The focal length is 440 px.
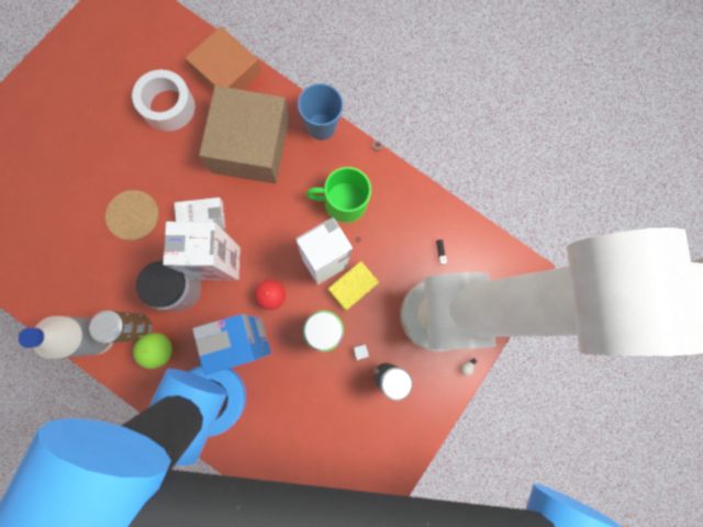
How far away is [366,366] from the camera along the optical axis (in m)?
0.862

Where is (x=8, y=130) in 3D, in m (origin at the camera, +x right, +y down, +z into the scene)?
(-0.701, -0.273, 0.894)

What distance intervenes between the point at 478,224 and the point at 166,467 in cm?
74.9

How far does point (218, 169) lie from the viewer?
874mm

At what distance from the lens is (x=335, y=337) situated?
738mm

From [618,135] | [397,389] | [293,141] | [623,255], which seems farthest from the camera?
[618,135]

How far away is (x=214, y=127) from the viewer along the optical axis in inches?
32.37

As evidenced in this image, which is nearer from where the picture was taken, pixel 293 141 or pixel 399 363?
pixel 399 363

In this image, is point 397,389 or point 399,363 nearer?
point 397,389

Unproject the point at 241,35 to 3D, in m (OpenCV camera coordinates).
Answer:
(-0.440, -0.908, 1.743)

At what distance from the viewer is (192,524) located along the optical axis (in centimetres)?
32.9

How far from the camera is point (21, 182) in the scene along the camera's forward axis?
2.884 ft

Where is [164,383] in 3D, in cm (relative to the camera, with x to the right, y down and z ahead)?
(-27.1, 17.4, 63.3)

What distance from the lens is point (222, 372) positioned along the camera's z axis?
811 mm

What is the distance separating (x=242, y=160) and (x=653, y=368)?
166.1 centimetres

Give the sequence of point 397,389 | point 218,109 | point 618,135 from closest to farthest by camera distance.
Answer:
point 397,389 < point 218,109 < point 618,135

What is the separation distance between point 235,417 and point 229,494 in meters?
0.469

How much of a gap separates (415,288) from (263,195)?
1.194ft

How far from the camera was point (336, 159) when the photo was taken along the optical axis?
0.924 metres

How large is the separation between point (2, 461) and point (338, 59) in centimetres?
186.9

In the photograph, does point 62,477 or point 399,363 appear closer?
point 62,477

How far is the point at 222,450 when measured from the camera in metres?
0.822

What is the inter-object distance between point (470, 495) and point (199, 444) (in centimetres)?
122.0
